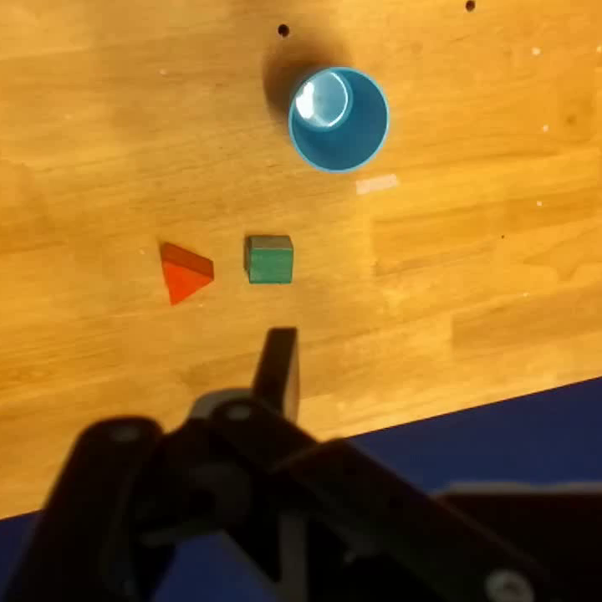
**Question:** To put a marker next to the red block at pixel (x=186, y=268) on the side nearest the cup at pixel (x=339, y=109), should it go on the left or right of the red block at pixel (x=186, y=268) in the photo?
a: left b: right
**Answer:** b

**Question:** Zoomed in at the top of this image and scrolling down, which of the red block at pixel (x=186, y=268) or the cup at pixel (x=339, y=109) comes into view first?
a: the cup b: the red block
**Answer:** a

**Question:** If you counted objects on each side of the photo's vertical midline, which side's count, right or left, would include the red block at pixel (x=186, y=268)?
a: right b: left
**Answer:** b

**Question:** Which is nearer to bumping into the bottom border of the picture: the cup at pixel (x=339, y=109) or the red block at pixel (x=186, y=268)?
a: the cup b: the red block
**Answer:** b

